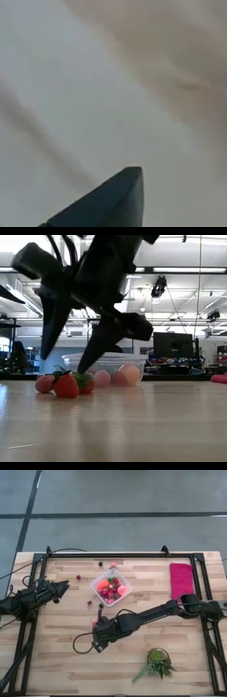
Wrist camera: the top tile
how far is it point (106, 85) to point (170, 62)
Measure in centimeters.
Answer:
Approximately 2.6 centimeters.
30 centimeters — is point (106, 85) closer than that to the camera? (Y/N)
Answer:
Y.
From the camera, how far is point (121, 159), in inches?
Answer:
6.3 inches, roughly.
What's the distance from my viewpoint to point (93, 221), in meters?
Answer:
It's about 0.077 meters away.
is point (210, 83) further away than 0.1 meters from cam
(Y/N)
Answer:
Y.
